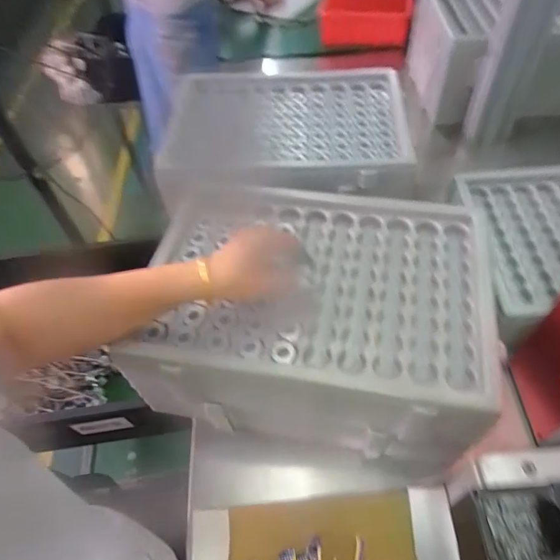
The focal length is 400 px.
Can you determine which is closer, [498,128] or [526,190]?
[526,190]

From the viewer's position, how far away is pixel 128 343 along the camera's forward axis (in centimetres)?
42.3

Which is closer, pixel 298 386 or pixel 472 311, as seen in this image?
pixel 298 386

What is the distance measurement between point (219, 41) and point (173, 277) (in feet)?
3.739

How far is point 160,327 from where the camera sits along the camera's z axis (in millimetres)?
447

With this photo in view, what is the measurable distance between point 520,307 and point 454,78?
60.5 centimetres

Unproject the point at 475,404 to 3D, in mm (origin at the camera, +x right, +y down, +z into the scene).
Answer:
(177, 115, 344)

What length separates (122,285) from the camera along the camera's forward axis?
0.393 metres

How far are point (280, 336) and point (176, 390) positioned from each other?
13.8 centimetres

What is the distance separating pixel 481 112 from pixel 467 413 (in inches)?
30.63

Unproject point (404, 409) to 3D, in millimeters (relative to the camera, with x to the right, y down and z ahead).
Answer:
(119, 126, 366)

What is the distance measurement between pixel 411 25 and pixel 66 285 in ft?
3.773

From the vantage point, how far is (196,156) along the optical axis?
0.813m

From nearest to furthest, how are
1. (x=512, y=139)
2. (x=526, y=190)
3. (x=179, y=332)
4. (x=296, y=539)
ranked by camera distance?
(x=296, y=539) < (x=179, y=332) < (x=526, y=190) < (x=512, y=139)

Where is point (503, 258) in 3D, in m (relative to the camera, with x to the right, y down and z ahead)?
(0.322, -0.025, 0.576)

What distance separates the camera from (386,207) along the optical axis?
0.545 m

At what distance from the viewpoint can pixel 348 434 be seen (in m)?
0.447

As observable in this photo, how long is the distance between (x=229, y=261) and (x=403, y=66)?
107.4 centimetres

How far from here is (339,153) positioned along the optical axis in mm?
678

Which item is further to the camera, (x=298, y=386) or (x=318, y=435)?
(x=318, y=435)

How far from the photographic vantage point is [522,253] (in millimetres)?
589

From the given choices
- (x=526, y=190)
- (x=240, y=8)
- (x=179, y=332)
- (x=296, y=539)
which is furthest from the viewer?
(x=240, y=8)

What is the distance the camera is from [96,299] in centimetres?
39.2
